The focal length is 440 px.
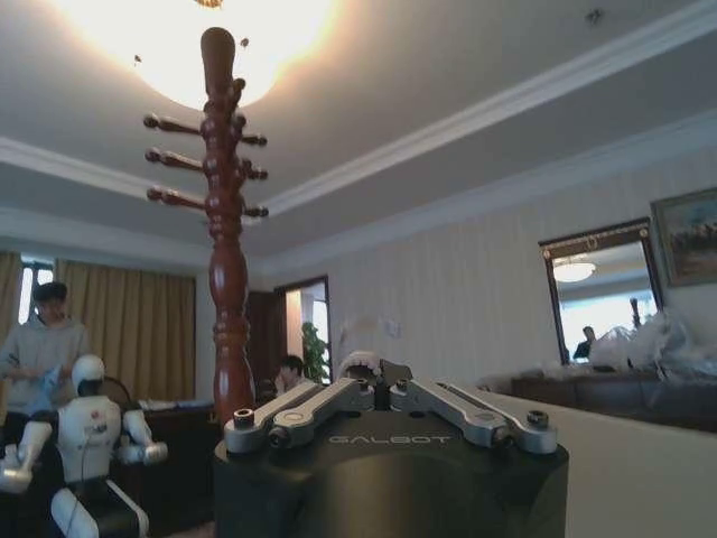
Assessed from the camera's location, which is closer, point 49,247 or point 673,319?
point 673,319

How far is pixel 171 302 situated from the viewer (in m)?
4.882

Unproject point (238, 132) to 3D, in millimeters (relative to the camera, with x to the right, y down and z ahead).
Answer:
(-237, -286, 896)

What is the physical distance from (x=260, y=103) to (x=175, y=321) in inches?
122.01

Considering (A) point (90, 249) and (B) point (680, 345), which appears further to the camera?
(A) point (90, 249)

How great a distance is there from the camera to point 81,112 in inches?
98.93

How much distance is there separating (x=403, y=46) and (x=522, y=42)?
2.044 feet

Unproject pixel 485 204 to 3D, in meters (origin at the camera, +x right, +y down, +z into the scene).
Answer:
(1.126, -0.577, 3.727)

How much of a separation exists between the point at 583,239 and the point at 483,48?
1630 millimetres

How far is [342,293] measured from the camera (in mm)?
4661

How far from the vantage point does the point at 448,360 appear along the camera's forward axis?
148.32 inches

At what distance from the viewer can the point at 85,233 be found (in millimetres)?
3804

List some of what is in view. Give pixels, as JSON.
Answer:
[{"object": "robe", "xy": [362, 363]}]

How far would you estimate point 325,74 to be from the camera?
7.857 ft

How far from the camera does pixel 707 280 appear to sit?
8.881ft

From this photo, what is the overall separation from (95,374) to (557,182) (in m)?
3.348

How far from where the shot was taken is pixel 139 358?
448.9 cm

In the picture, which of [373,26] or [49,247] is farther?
[49,247]
